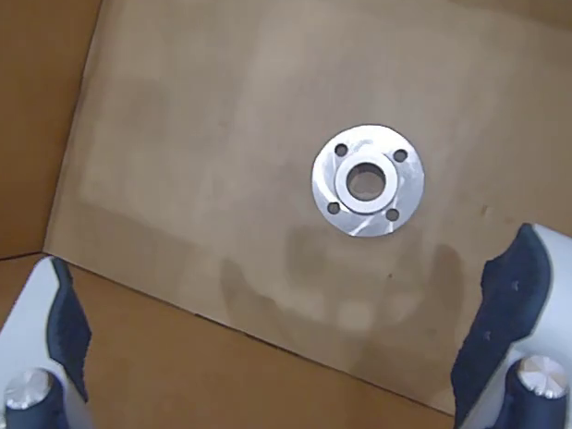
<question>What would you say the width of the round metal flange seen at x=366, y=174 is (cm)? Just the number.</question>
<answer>5.8</answer>
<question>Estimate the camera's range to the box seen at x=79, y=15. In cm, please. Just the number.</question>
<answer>23.9</answer>
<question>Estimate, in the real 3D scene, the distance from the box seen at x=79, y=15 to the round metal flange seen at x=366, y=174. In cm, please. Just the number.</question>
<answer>18.1</answer>
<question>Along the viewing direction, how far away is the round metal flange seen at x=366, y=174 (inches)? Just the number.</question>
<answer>9.1</answer>
